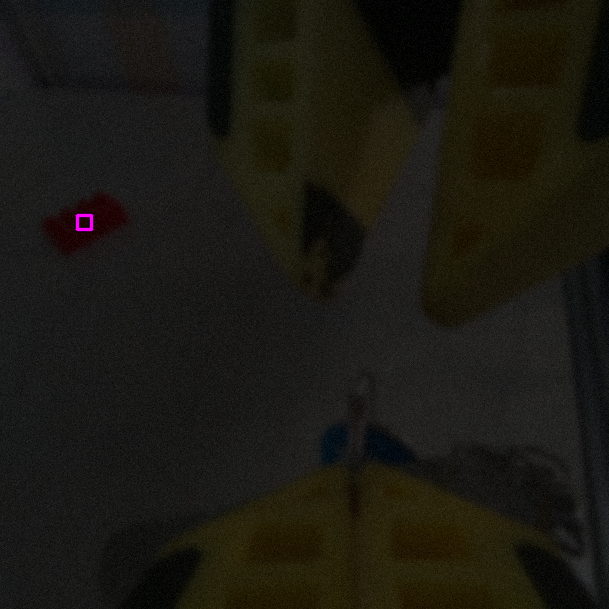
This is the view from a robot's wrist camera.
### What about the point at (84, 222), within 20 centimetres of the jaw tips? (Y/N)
N

